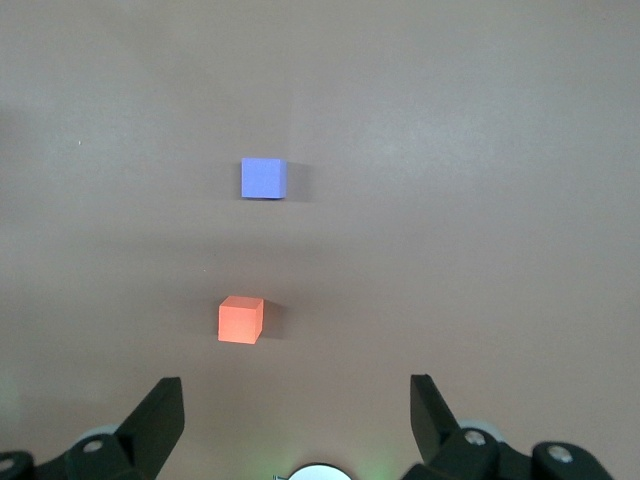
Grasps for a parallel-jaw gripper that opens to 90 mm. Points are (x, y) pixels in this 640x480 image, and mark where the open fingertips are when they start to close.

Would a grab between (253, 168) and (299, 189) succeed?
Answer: No

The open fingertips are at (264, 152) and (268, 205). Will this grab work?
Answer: Yes

